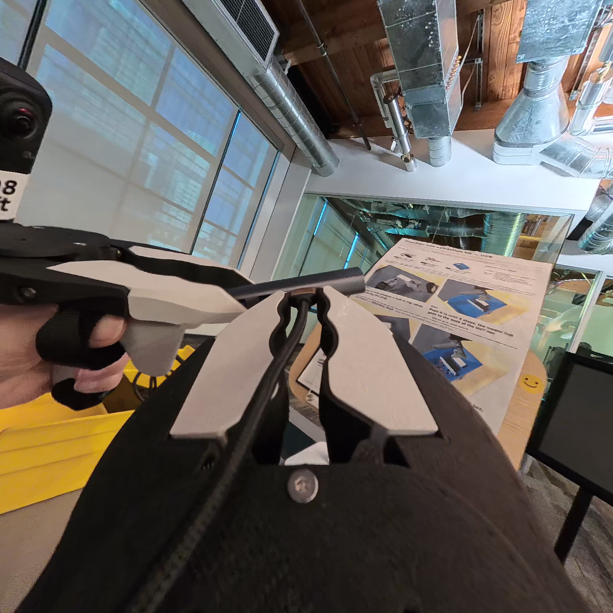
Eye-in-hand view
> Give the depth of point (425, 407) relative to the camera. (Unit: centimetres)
6.9 centimetres
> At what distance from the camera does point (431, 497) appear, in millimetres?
49 millimetres
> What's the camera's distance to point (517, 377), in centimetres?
34.4 centimetres
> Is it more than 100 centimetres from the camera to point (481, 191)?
Yes
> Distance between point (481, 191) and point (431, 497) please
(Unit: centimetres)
314.2 centimetres
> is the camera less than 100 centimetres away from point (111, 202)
No
